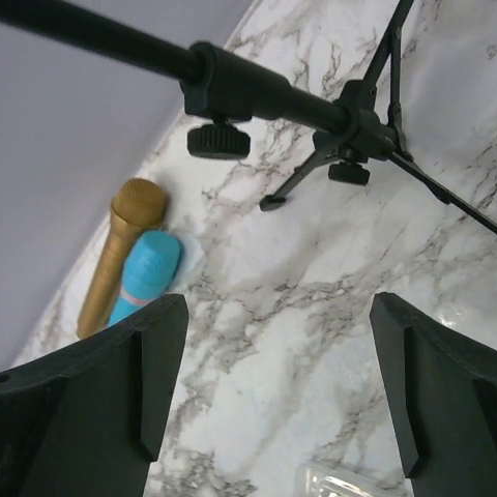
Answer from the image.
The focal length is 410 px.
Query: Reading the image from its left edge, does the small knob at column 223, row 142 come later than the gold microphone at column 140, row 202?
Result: yes
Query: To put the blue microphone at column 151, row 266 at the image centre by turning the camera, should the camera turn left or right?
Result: left
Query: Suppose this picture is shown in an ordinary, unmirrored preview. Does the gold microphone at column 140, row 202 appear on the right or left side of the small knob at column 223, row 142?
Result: left
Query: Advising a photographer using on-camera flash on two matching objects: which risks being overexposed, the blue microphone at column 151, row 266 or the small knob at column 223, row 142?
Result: the small knob
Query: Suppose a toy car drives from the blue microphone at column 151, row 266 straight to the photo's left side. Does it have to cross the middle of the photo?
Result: no
